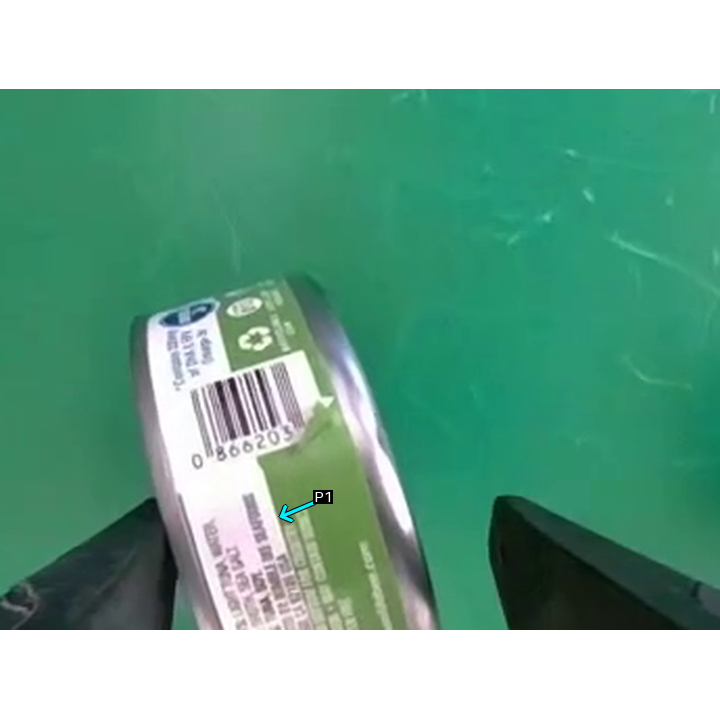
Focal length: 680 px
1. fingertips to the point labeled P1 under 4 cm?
yes
